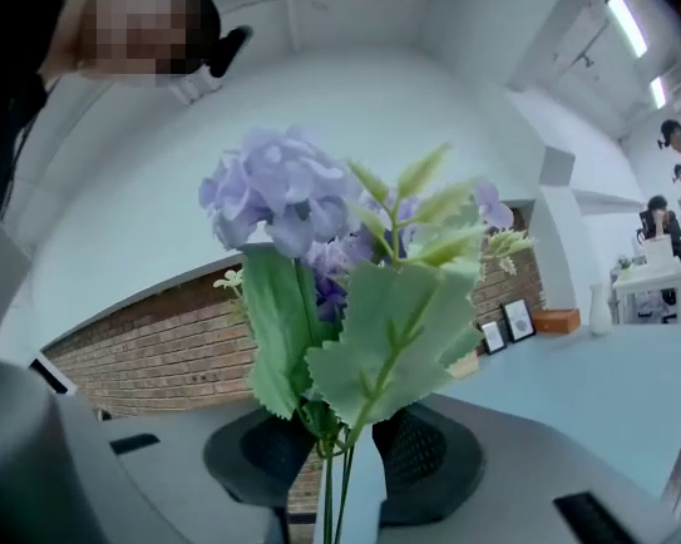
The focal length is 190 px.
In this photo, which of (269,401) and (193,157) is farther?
(193,157)

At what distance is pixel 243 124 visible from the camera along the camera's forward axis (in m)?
0.813

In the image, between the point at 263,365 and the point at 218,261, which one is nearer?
the point at 263,365

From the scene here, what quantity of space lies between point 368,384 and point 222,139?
47.31 inches

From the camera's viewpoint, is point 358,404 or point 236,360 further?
point 236,360

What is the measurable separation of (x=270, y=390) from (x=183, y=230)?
950 mm

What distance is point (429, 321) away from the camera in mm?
59

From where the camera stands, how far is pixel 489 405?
0.366m

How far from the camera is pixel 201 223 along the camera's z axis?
707 mm

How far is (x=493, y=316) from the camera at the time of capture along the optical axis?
0.748 m

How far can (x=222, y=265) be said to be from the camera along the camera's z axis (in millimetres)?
723

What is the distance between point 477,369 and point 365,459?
550 millimetres

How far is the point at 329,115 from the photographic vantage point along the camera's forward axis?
0.810 m

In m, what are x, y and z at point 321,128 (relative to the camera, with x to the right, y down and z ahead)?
(-0.092, -0.677, 0.791)

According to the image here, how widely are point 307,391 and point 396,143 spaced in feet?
3.249

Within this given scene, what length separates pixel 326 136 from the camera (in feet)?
2.562

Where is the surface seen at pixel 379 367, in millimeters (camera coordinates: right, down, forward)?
(14, 35, 64)

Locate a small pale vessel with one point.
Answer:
(596, 308)
